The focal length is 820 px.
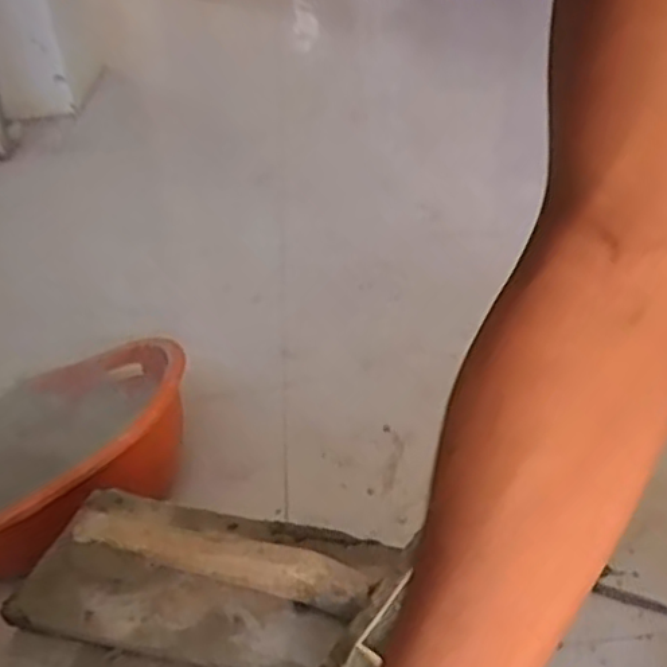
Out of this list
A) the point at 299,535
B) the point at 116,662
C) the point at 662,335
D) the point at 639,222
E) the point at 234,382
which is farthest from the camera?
the point at 234,382

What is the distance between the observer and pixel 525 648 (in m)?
0.317

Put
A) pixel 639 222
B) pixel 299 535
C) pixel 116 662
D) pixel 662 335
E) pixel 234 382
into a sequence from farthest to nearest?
pixel 234 382 → pixel 299 535 → pixel 116 662 → pixel 662 335 → pixel 639 222

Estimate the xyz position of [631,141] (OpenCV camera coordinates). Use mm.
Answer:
(102, -65, 281)

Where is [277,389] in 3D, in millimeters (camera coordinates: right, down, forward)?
(-91, 94, 1359)

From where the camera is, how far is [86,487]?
0.908 m

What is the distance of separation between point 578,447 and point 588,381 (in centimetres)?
2.8

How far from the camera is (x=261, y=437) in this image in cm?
124.1

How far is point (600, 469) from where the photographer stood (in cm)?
33.4

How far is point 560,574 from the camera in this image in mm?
324

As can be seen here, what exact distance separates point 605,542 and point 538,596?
41 mm

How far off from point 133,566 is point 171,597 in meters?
0.048

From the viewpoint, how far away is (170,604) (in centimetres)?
75.0

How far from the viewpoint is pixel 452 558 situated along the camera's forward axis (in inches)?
12.48

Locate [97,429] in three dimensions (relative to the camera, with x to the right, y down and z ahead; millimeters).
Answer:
(-350, 146, 1244)

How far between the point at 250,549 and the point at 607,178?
1.771 feet

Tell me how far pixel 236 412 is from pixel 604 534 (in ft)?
3.221

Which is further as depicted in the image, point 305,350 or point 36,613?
point 305,350

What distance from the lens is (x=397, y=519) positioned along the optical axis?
1.044 metres

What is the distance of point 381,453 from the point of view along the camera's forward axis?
117.1cm

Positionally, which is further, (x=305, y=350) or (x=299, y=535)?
(x=305, y=350)

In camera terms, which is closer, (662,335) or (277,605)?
(662,335)

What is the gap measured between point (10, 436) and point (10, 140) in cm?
113.3
